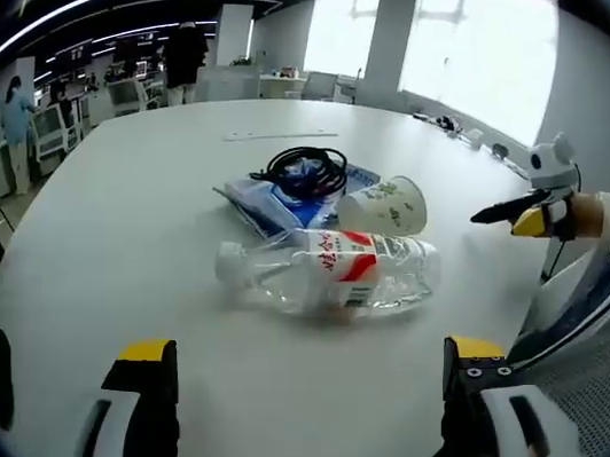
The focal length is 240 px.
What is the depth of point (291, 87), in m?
3.12
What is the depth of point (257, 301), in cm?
18.4
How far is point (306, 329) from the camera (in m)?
0.17
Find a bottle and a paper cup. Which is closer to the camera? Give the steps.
Bottle: at (319, 272), depth ≈ 15.7 cm
Paper cup: at (390, 209), depth ≈ 23.1 cm
Depths: 15.7 < 23.1
Closer: bottle
